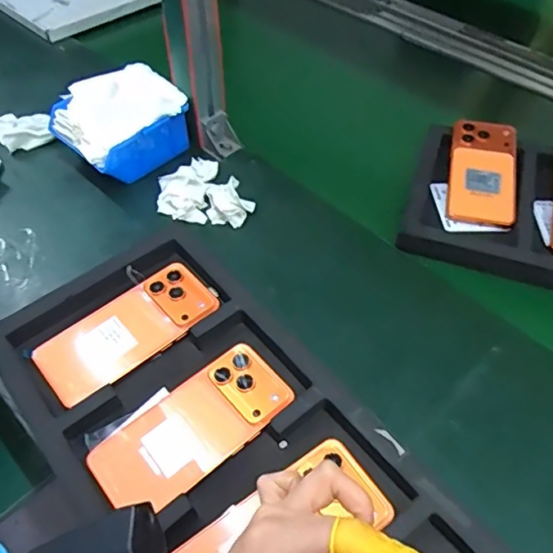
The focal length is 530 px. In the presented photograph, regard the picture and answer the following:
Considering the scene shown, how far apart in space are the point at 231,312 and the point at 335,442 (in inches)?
5.94

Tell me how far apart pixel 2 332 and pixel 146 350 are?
5.26 inches

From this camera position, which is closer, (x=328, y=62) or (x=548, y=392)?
(x=548, y=392)

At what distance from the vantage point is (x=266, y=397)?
45.2 centimetres

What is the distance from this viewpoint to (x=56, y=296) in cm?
50.8

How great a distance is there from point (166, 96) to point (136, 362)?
31.5 centimetres

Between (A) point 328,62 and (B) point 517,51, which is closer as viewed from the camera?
(B) point 517,51

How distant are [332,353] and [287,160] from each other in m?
1.29

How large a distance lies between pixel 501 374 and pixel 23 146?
620mm

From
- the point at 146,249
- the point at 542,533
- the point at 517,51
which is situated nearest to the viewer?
the point at 542,533

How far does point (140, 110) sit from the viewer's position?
606 millimetres

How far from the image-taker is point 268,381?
460 millimetres

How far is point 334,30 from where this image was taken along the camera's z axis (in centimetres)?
132.7

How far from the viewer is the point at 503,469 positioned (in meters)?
0.43

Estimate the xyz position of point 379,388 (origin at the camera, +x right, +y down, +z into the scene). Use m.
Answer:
(0.089, 0.097, 0.463)

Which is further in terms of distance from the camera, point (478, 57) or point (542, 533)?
point (478, 57)

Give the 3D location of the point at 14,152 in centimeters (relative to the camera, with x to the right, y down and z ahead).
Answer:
(-33.2, -15.7, 67.6)

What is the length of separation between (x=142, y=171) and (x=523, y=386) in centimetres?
48.0

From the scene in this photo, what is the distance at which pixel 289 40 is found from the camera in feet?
4.33

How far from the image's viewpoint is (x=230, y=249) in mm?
575

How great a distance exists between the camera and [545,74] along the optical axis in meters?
0.83

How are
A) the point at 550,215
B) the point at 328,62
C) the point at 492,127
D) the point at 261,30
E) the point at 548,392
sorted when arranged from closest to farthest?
the point at 548,392 → the point at 550,215 → the point at 492,127 → the point at 261,30 → the point at 328,62

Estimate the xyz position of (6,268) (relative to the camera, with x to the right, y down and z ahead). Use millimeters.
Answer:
(-282, -8, 557)
